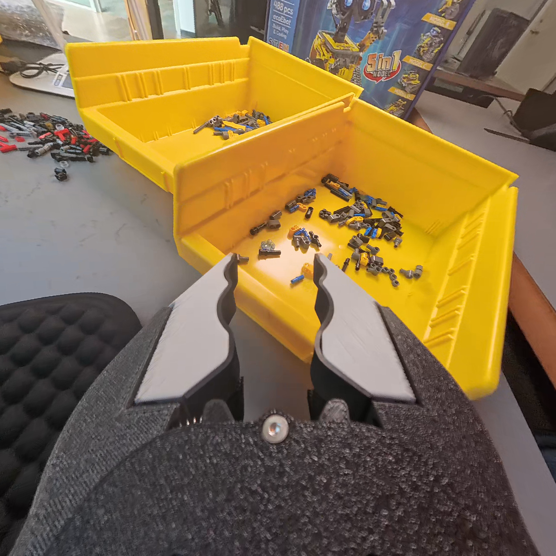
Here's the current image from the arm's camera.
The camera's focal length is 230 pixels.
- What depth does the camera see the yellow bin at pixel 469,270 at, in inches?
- The camera is 8 in from the yellow bin at pixel 469,270.
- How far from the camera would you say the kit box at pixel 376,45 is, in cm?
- Around 39 cm.
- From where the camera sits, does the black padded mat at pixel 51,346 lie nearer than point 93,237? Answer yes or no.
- Yes.
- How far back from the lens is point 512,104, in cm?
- 191 cm from the camera.
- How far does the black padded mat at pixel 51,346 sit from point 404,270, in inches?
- I'd say 13 in.
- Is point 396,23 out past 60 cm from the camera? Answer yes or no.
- No.
